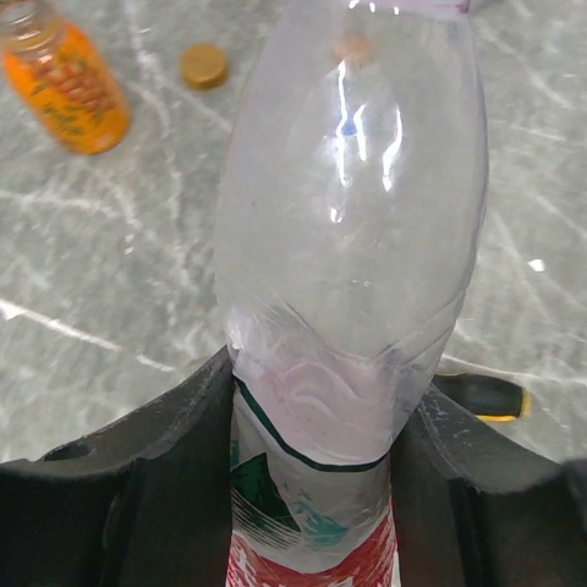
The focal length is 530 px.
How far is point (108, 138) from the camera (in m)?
0.405
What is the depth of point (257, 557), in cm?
12.3
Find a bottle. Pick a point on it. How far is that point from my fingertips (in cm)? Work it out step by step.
Where the fingertips would meet: at (320, 359), depth ≈ 14.9 cm
Bottle: at (56, 72), depth ≈ 34.0 cm
Forward = object depth - fingertip depth = 34.0 - 14.9 = 19.1 cm
Right of the fingertips ≈ -17.9 cm
Down from the fingertips ≈ -16.3 cm
Total distance = √(forward² + right² + down²) = √(19.1² + (-17.9)² + (-16.3)²) = 30.8 cm
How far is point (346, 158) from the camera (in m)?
0.088
